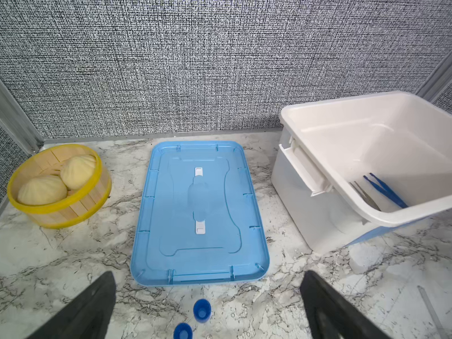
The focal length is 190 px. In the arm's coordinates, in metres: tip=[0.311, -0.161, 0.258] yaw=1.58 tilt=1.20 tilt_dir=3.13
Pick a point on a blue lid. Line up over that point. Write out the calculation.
Blue lid: pixel (200, 240)
Going straight down, the gripper lands at: (200, 314)
Error right in the picture ≈ 0.002 m
Error up in the picture ≈ 0.128 m
Picture right, in the arm's axes = (cos(yaw), sin(yaw)) = (cos(1.58), sin(1.58)) = (-0.009, 1.000)
Picture up, in the arm's axes = (-sin(yaw), cos(yaw)) = (-1.000, -0.009)
Move = error right × picture right + error up × picture up = 0.002 × (-0.009, 1.000) + 0.128 × (-1.000, -0.009) = (-0.128, 0.001) m
Target = tip + move = (0.311, -0.161) + (-0.128, 0.001) = (0.183, -0.160) m
Length of the move = √((-0.128)² + 0.001²) = 0.128 m
Already lined up (within 0.02 m)? 0.128 ≥ 0.02, so no
